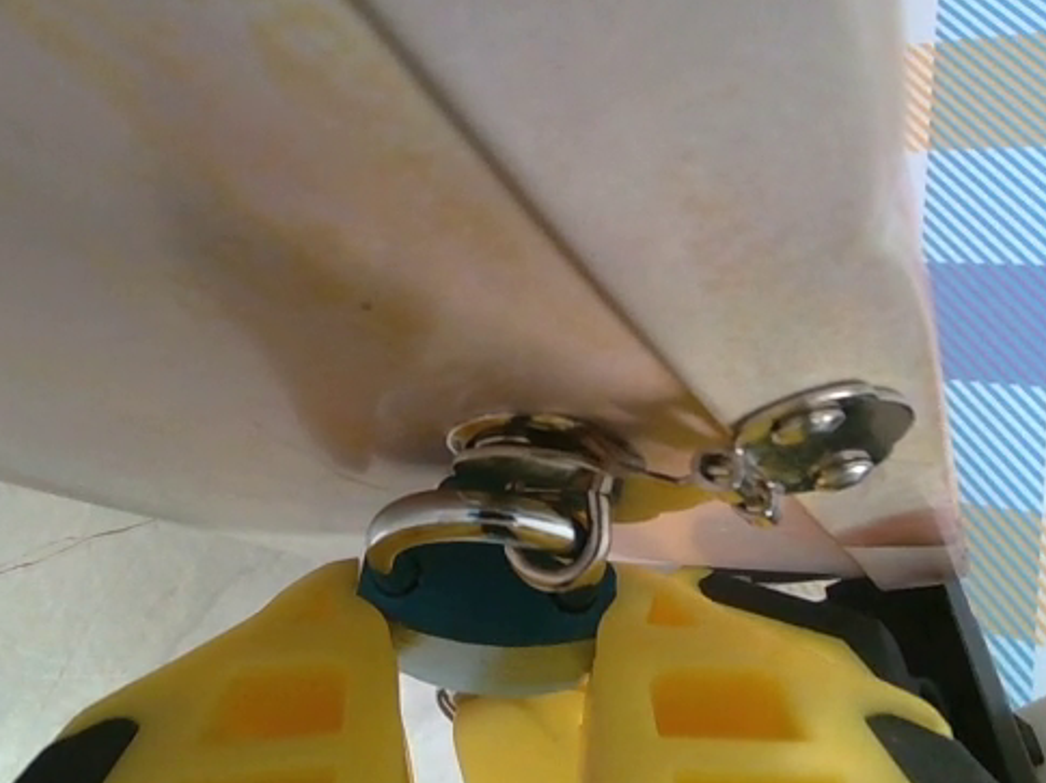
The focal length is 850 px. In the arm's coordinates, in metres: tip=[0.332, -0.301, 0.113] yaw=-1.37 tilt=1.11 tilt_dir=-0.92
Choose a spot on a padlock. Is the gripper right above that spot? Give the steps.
Padlock: pixel (486, 600)
Where the gripper would land: (6, 510)
Offset right in the picture ≈ -0.009 m (measured parallel to the ground, though from here the point appears right of the landing spot)
Offset up in the picture ≈ 0.006 m (measured parallel to the ground, though from here the point appears below the landing spot)
Picture right, in the arm's axes = (cos(yaw), sin(yaw)) = (cos(-1.37), sin(-1.37)) = (0.199, -0.980)
Picture up, in the arm's axes = (-sin(yaw), cos(yaw)) = (0.980, 0.199)
Move = offset right * picture right + offset up * picture up = -0.009 * (0.199, -0.980) + 0.006 * (0.980, 0.199) = (0.004, 0.010) m
Goal = tip + move = (0.332, -0.301) + (0.004, 0.010) = (0.336, -0.291) m
Length of the move = sqrt(0.004^2 + 0.010^2) = 0.011 m
Lined up (within 0.02 m)? 0.011 < 0.02, so yes
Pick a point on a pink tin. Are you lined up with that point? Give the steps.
Pink tin: pixel (464, 108)
Where the gripper would land: (6, 510)
Offset right in the picture ≈ -0.036 m (measured parallel to the ground, though from here the point appears right of the landing spot)
Offset up in the picture ≈ 0.048 m
Picture right, in the arm's axes = (cos(yaw), sin(yaw)) = (cos(-1.37), sin(-1.37)) = (0.199, -0.980)
Picture up, in the arm's axes = (-sin(yaw), cos(yaw)) = (0.980, 0.199)
Move = offset right * picture right + offset up * picture up = -0.036 * (0.199, -0.980) + 0.048 * (0.980, 0.199) = (0.040, 0.045) m
Goal = tip + move = (0.332, -0.301) + (0.040, 0.045) = (0.372, -0.256) m
Length of the move = sqrt(0.040^2 + 0.045^2) = 0.060 m
Lined up (within 0.02 m)? 0.060 >= 0.02, so no
